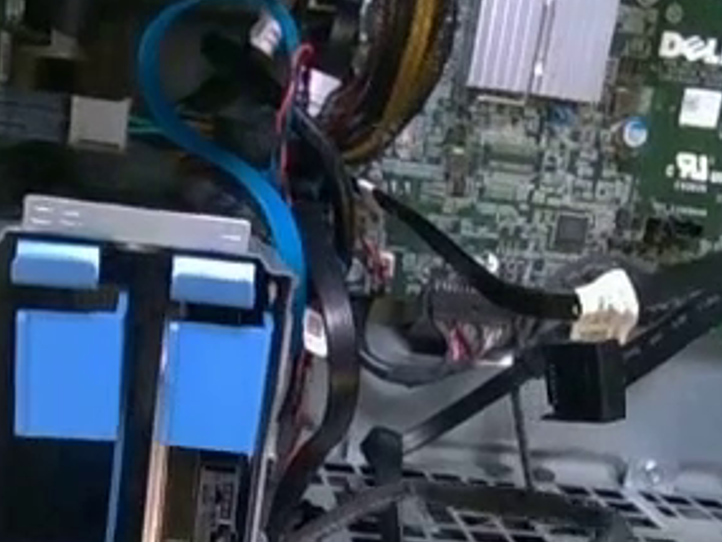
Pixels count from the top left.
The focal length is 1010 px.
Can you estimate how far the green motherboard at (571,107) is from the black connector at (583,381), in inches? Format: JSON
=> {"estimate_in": 7.3}
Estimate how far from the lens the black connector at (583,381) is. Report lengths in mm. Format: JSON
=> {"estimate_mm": 173}
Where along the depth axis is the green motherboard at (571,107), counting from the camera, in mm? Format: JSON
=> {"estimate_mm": 343}
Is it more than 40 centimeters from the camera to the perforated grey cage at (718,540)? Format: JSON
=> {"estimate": false}
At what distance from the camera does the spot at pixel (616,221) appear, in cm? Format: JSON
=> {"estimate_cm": 35.2}
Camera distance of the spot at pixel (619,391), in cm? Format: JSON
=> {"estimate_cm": 17.2}
